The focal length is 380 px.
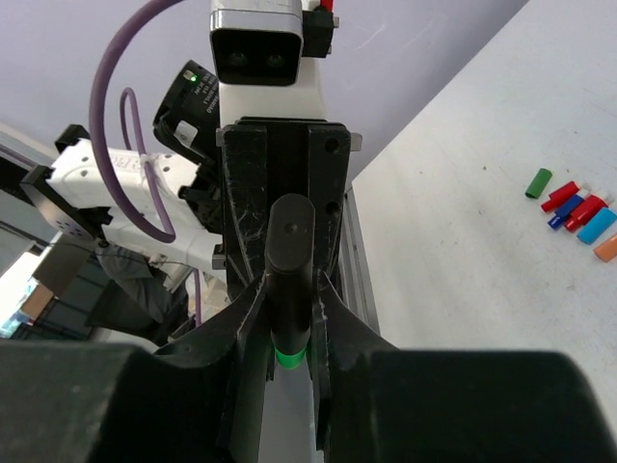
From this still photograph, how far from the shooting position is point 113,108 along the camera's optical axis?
693mm

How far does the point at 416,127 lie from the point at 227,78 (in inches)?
20.88

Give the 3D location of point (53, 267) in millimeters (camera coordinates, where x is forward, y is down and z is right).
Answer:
(895, 73, -611)

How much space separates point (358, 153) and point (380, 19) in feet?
0.802

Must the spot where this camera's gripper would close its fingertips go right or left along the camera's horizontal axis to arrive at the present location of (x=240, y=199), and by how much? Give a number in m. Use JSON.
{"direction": "left", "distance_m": 0.027}

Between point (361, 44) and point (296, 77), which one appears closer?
point (296, 77)

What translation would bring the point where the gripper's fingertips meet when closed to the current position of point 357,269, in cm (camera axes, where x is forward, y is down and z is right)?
(43.8, 3.4, 8.1)

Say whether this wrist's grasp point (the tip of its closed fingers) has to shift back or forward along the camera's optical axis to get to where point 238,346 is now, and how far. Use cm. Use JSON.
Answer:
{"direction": "back", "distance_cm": 7.3}

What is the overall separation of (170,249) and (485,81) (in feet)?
1.669

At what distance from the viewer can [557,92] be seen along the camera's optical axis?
1.408ft

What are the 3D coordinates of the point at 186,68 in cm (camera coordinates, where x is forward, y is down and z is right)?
(25.7, -11.5, -8.4)

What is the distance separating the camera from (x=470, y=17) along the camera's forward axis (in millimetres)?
621

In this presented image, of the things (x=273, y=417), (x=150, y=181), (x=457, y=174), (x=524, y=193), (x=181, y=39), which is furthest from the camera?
(x=181, y=39)

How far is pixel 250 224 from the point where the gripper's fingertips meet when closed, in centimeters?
5.1

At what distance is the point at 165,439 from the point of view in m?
0.043

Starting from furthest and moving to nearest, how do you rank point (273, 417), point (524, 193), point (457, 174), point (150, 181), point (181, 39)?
point (181, 39), point (273, 417), point (457, 174), point (524, 193), point (150, 181)

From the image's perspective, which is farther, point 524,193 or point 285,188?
point 524,193

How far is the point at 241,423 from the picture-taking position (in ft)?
0.235

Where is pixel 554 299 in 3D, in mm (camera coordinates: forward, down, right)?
(314, 52, 207)

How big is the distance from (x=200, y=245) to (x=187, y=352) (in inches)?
16.43

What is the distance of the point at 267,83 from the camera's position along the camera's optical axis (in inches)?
7.64

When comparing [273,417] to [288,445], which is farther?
[273,417]

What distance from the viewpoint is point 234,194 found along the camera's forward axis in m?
0.185

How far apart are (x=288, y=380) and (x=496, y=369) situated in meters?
0.594

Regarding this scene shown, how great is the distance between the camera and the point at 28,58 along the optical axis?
24.91 inches

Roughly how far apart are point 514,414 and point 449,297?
1.324ft

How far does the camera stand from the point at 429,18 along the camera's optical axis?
0.621 m
